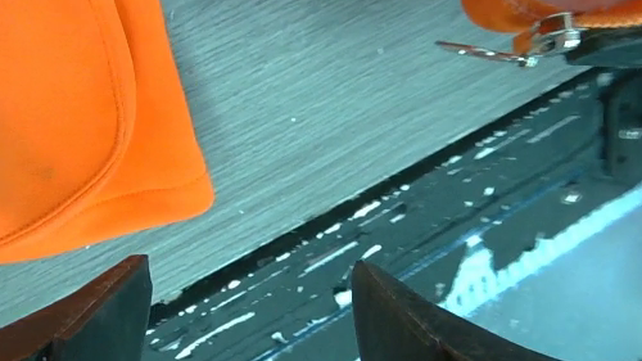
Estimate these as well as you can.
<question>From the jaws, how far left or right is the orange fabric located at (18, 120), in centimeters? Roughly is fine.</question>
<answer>8 cm left, roughly.</answer>
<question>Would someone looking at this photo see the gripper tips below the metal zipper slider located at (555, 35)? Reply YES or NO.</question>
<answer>YES.</answer>
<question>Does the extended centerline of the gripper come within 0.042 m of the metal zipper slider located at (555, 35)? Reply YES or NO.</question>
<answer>NO</answer>
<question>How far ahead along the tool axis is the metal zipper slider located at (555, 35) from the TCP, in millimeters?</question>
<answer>Around 32 mm forward.</answer>
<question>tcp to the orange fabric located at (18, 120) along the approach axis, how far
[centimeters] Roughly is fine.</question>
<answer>6 cm in the pointing direction.</answer>
